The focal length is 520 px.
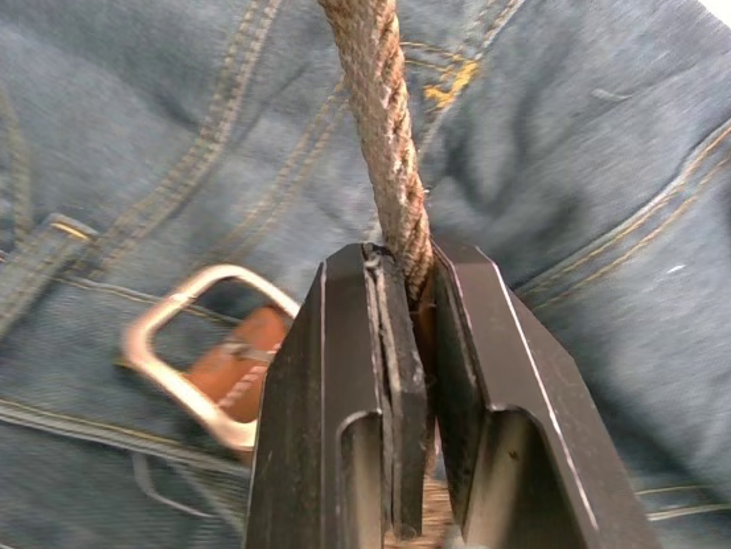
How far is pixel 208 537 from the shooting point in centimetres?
14.4

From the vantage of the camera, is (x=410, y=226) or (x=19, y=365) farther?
(x=19, y=365)

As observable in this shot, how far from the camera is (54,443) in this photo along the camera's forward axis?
0.479 ft

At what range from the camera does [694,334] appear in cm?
15.5

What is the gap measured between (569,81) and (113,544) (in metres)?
0.197

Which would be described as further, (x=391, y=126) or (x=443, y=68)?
(x=443, y=68)

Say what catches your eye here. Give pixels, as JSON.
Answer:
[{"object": "buckle", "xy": [204, 352]}]

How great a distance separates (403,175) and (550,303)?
105 mm

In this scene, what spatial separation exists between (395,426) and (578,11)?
168mm

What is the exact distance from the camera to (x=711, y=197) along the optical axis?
0.165 meters

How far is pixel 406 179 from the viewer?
0.074 meters

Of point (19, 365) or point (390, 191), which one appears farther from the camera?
point (19, 365)

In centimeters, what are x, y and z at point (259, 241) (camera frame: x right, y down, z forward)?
(-3.5, -1.1, 16.9)

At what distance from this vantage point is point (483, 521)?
66 millimetres

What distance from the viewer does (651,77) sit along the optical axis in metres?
0.170

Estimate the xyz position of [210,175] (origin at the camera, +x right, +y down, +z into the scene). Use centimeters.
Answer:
(-5.2, -3.3, 17.1)

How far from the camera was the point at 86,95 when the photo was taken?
164mm

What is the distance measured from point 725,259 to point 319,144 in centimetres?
13.6
